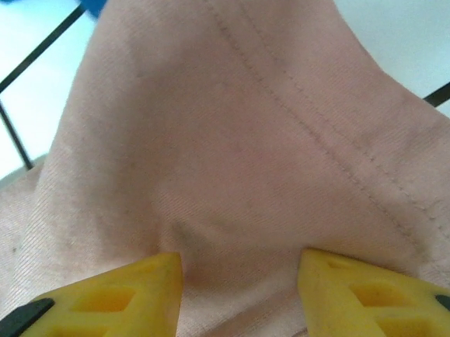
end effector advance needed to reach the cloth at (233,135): 1.9 centimetres.
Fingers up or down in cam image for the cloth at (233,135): Up.
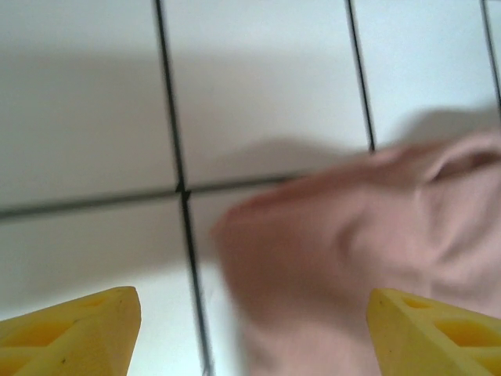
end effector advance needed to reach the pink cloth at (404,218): 5.5 centimetres.
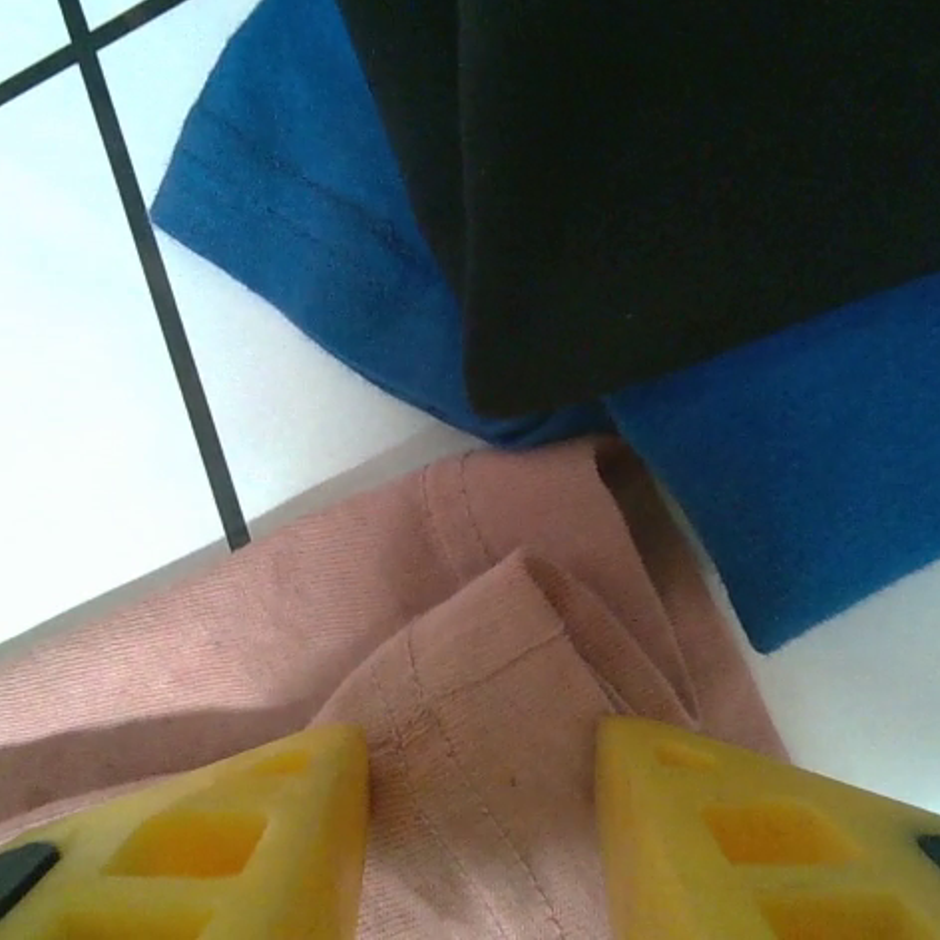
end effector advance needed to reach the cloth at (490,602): 0.9 centimetres.
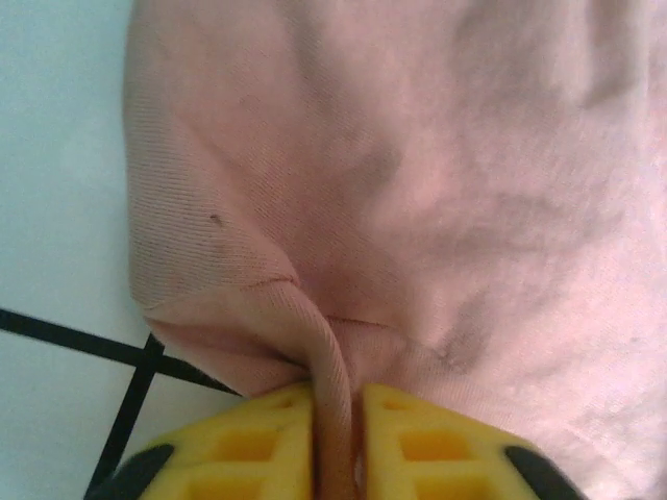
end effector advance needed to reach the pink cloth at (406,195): 3.3 centimetres.
